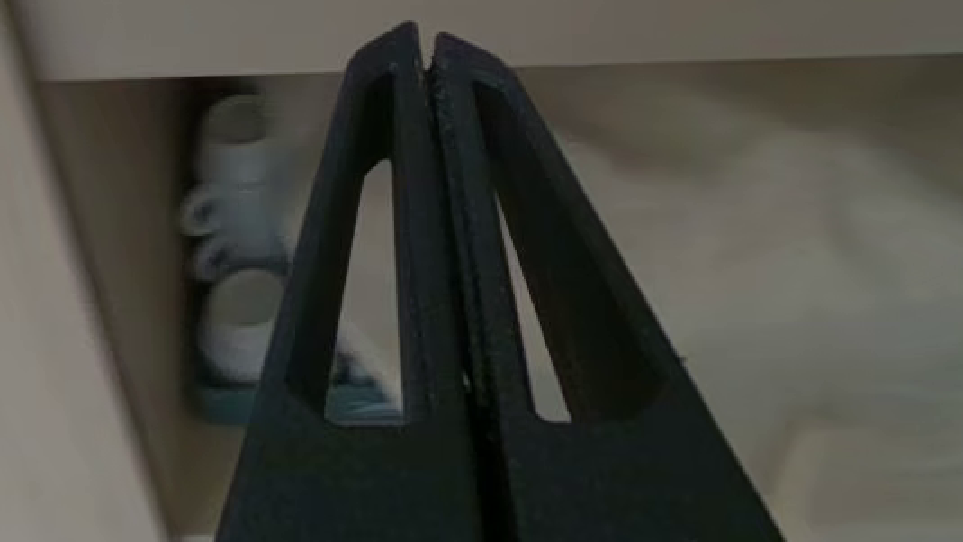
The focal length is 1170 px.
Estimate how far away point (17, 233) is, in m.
0.52
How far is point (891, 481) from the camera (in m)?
0.72
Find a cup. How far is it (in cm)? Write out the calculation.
Position in the image: (247, 298)
Opposite edges: (222, 378), (251, 268)
Size in the image = √((251 − 222)² + (378 − 268)²) = 114 px
Physical size ≈ 7.7 cm
Depth = focal length × physical size ÷ size in the image = 1170 × 7.7 ÷ 114 = 79.0 cm
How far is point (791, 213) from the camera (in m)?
0.68
